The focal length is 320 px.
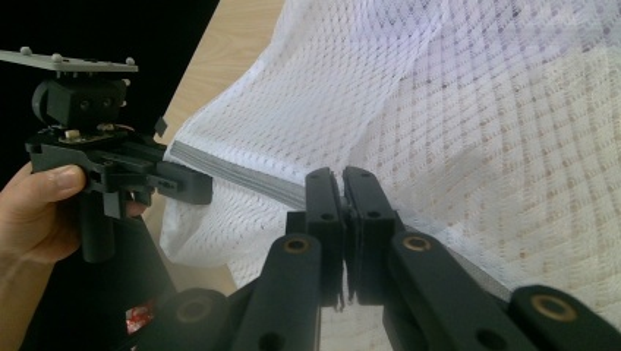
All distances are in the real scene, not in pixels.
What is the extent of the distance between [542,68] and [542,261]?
0.260 feet

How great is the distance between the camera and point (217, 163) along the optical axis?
176 millimetres

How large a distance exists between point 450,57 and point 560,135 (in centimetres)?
6.2

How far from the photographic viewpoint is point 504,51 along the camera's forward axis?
0.14 metres

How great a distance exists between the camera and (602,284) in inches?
3.96

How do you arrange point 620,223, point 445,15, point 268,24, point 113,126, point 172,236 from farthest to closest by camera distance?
point 268,24 → point 113,126 → point 172,236 → point 445,15 → point 620,223

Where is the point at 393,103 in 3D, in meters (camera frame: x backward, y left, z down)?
(-0.171, -0.045, -0.039)

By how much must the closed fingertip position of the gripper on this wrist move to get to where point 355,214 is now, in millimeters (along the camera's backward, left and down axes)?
(33, -2, 3)

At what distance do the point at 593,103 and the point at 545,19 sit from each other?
0.127ft

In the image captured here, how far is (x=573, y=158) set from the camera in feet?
0.38

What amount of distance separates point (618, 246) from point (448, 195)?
2.06 inches

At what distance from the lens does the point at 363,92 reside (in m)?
0.19

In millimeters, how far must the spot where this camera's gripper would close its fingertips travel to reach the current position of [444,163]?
52

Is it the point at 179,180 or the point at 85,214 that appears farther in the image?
the point at 85,214

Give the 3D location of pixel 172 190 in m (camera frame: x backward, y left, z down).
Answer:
(-0.183, 0.080, 0.009)

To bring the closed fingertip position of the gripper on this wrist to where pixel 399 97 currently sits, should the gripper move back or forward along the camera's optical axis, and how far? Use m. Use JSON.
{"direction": "forward", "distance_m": 0.058}

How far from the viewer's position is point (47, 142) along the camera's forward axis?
0.18 meters

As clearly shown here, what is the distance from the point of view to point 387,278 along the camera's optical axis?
0.07 meters

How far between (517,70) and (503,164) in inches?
1.67

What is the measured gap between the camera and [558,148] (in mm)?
119

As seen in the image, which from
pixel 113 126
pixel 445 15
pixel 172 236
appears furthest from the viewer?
pixel 113 126

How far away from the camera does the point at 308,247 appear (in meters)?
0.07

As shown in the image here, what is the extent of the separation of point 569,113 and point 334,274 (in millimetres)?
113

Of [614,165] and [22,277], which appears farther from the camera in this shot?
[22,277]

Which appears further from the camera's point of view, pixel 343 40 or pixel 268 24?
pixel 268 24

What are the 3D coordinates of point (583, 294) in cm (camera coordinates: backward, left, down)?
(-10.1, -8.7, 3.8)

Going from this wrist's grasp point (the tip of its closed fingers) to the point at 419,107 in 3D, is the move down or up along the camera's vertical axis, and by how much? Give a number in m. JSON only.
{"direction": "up", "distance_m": 0.041}
